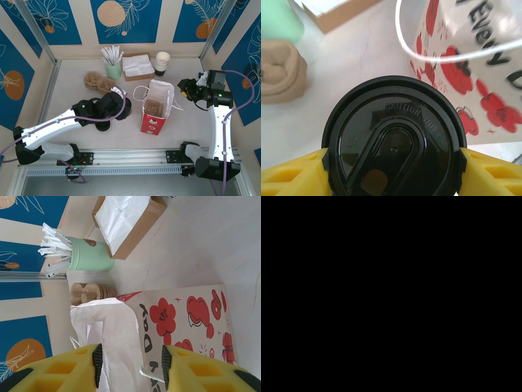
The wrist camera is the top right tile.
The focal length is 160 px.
<question>Which of the lidded takeout coffee at <393, 143> and the spot at pixel <512, 83> is the camera farther from?</question>
<answer>the spot at pixel <512, 83></answer>
<question>From the camera, how far is the red bag at <473, 81>?</question>
<answer>15.9 cm</answer>
<question>Give the depth of the spot at pixel <268, 91> relative to the camera.</question>
<answer>26.0 cm</answer>
<question>The spot at pixel <319, 30> vs the spot at pixel <359, 170>: is the first one farther from the camera?</question>
<answer>yes</answer>
<question>Between the red bag at <473, 81> and the lidded takeout coffee at <393, 143>, what's the distance?</question>
<answer>11.4 cm</answer>
<question>Give an estimate of the distance between the spot at pixel <512, 83> and the spot at pixel <359, 170>.</question>
<answer>12.4 cm</answer>
<question>Please tell me the depth of the spot at pixel <410, 148> as seen from the camera.</question>
<answer>8.7 cm</answer>
<question>How far apart, point to point, are the spot at pixel <410, 148> and the spot at pixel <381, 80>?</question>
<answer>4.2 cm</answer>
